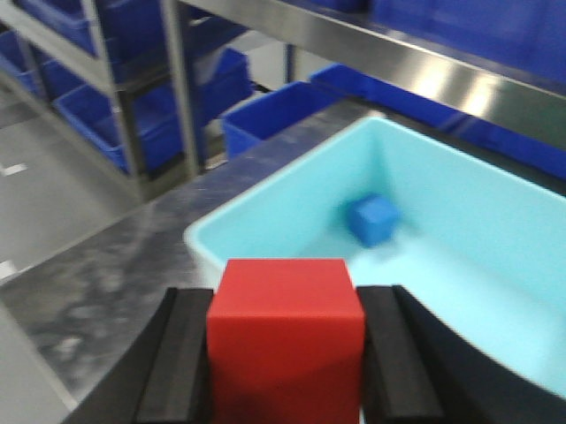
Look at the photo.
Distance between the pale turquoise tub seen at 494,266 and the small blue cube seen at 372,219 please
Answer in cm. 11.8
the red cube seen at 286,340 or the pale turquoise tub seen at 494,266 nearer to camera red cube
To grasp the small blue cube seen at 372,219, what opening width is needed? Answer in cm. 5.2
